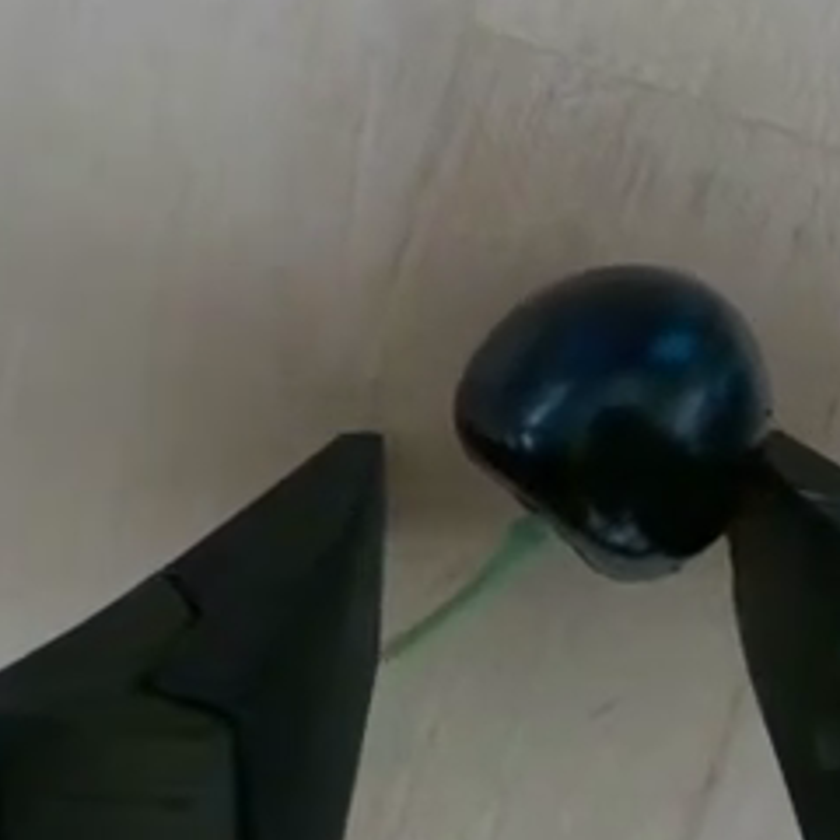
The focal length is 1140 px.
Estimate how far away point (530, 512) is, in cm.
10.8
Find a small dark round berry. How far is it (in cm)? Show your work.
Location: (617, 418)
Endpoints: (534, 510), (722, 302)
Apparent size = √((722 − 534)² + (510 − 302)²) = 280 px
Actual size ≈ 2.3 cm
Distance = focal length × actual size ÷ apparent size = 1140 × 2.3 ÷ 280 = 9.4 cm
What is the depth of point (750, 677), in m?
0.082
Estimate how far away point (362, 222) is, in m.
0.104
